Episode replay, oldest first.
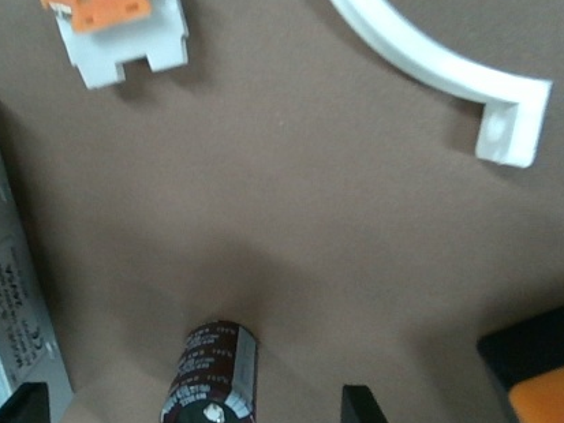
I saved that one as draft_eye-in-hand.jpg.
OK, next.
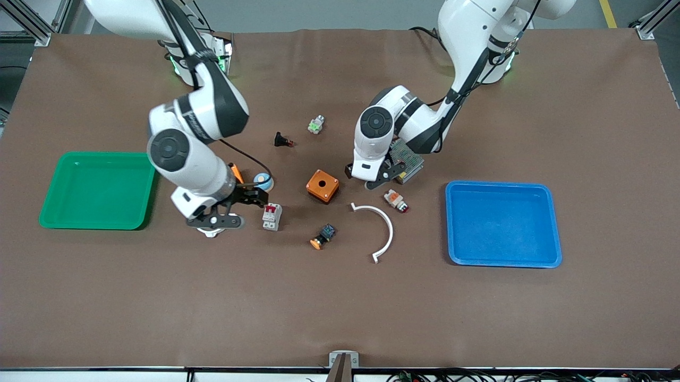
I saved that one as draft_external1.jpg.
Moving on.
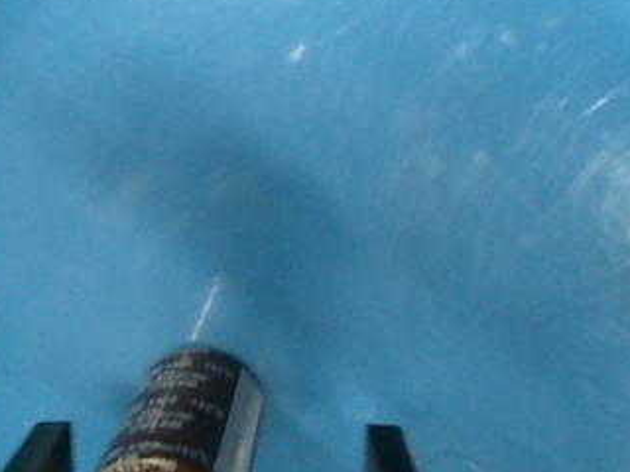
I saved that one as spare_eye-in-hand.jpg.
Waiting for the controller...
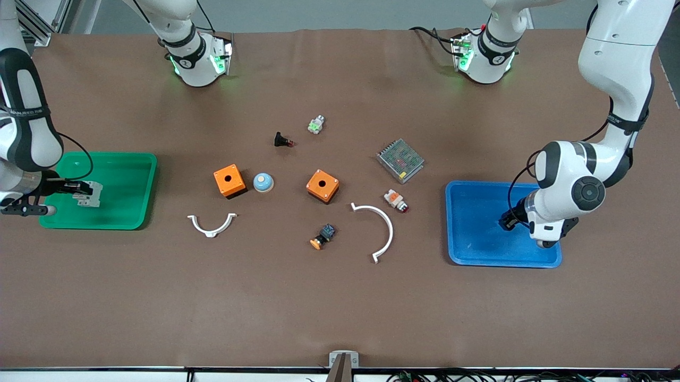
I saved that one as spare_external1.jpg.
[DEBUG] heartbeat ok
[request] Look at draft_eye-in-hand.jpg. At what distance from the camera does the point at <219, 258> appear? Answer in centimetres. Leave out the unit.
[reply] 19.4
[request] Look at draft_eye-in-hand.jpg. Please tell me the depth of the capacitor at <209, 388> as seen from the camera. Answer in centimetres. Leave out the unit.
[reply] 15.8
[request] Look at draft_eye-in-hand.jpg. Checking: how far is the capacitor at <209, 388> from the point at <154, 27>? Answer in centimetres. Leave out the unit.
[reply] 10.8
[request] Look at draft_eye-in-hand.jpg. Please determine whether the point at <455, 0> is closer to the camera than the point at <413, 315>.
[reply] Yes.
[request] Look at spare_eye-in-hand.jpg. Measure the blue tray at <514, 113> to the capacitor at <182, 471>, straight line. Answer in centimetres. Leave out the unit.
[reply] 9.6
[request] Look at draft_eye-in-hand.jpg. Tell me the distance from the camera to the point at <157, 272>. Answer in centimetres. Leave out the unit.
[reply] 19.5
